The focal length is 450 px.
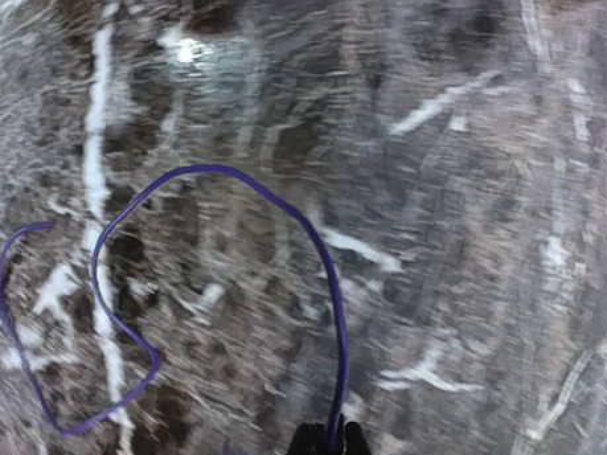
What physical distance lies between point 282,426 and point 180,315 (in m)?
0.064

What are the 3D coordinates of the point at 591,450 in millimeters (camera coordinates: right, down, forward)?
(239, 191, 296)

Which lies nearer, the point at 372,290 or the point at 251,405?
the point at 251,405

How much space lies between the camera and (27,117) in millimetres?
131

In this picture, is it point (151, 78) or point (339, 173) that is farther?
point (339, 173)

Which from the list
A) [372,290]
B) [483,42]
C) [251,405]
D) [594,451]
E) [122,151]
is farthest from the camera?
[594,451]

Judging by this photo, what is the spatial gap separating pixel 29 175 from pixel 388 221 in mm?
143

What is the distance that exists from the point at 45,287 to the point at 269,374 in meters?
0.090

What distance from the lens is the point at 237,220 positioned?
0.165 meters

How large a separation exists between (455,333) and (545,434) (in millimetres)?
135

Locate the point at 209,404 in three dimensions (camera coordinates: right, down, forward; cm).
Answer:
(-3.6, 6.7, 16.2)

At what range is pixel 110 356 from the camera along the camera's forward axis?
14.6cm

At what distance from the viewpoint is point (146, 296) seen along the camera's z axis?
0.497 ft

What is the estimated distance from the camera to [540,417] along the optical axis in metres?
0.254

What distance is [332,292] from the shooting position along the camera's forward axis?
0.590ft

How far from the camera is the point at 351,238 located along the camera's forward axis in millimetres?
186

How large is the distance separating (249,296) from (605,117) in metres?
0.288

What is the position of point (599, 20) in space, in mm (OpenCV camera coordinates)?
(234, -163, 280)

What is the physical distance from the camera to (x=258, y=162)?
168mm

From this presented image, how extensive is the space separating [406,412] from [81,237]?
163 mm

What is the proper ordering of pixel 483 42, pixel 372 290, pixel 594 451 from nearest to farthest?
1. pixel 372 290
2. pixel 483 42
3. pixel 594 451

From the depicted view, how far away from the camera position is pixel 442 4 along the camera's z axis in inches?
8.08

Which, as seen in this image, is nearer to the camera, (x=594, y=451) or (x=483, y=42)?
(x=483, y=42)
